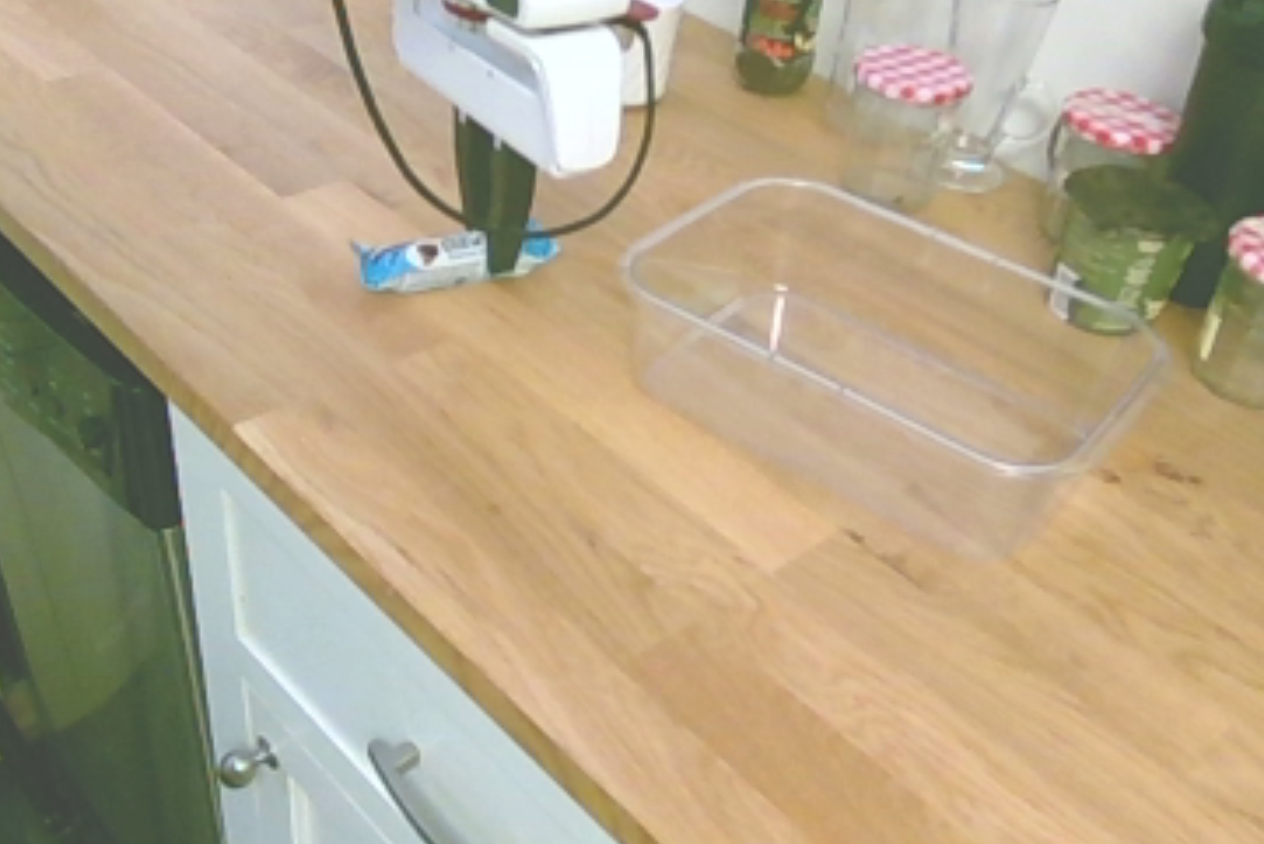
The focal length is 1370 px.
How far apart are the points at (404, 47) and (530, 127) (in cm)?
15.2
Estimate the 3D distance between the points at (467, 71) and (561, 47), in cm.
10.0
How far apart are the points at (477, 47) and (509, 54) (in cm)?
3.6
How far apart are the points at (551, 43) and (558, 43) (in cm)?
0.4
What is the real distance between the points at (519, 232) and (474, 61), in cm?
10.8
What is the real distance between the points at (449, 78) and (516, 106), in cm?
7.8
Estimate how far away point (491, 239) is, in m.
0.829
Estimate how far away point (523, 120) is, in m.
0.741
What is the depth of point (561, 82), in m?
0.700
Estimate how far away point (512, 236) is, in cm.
82.8
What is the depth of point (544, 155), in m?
0.731
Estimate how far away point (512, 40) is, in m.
0.708
